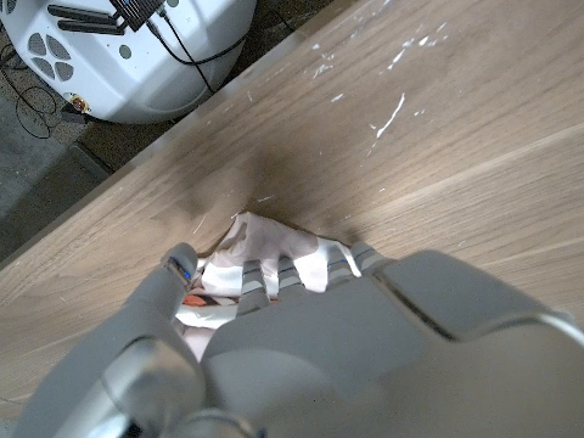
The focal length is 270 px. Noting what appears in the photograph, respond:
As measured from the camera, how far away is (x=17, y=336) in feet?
0.955

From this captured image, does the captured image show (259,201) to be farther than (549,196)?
No

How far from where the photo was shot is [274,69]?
0.129 meters

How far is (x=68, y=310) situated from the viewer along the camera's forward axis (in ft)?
0.847

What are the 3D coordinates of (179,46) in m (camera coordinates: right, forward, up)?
(-0.257, 0.588, 0.358)

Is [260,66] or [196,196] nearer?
[260,66]

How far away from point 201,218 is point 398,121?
0.132 metres

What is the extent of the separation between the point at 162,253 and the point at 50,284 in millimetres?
130

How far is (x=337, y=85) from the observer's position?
0.138m

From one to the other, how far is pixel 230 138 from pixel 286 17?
799 millimetres

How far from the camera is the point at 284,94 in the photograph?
0.449ft

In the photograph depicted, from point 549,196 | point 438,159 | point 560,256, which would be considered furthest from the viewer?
point 560,256

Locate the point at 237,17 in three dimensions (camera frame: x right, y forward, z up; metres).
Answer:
(-0.123, 0.591, 0.405)

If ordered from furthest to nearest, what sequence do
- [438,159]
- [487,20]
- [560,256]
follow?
[560,256] → [438,159] → [487,20]

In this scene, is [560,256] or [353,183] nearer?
[353,183]

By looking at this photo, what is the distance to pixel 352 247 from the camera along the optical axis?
21.4 cm

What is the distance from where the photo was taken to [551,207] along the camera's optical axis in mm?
210

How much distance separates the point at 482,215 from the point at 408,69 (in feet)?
0.397

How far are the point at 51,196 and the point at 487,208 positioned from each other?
51.32 inches

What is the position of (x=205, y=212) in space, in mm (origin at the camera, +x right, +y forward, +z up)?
(-62, 182, 4)

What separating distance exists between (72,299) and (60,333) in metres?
0.097

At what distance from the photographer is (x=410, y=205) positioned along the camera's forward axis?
0.197 metres

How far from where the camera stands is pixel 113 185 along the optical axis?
0.161m
